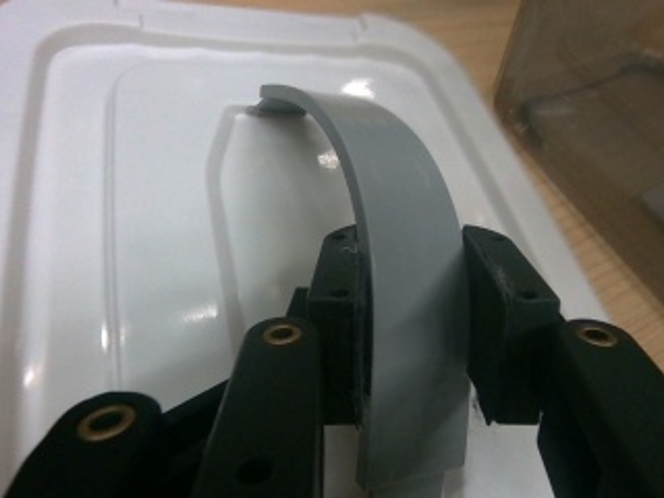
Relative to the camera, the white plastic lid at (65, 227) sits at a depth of 13.1 centimeters.
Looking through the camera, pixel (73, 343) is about 10.8 centimeters away.
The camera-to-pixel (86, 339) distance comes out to 10.9 centimeters.
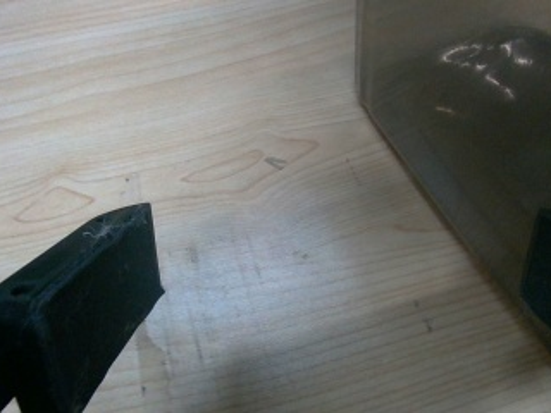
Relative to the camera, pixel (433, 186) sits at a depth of 14.8 centimeters.
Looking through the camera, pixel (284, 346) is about 12.8 centimeters away.
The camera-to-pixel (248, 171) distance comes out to 16.5 centimeters.
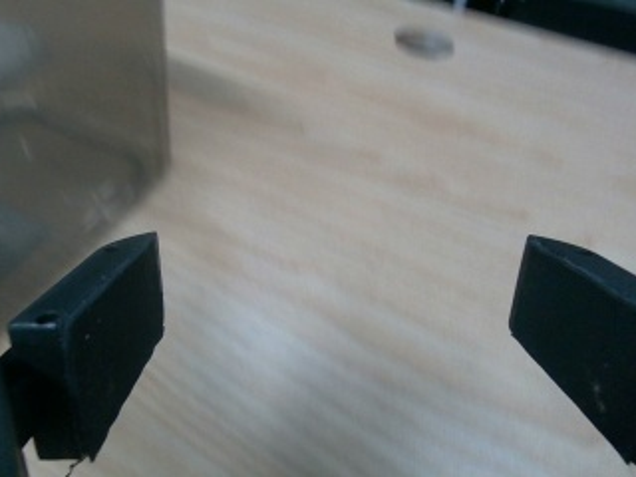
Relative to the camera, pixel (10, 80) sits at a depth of 26.5 centimeters.
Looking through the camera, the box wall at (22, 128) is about 23.7 centimeters away.
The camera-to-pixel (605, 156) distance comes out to 28.0 centimeters.
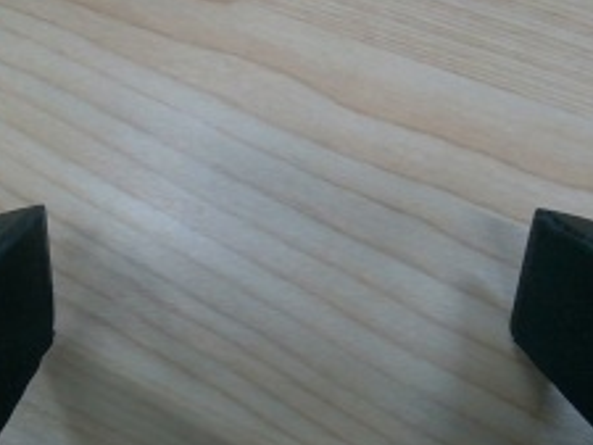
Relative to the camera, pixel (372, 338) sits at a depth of 10.4 centimeters.
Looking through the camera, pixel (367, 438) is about 9.6 centimeters away.
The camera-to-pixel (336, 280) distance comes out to 10.9 centimeters.
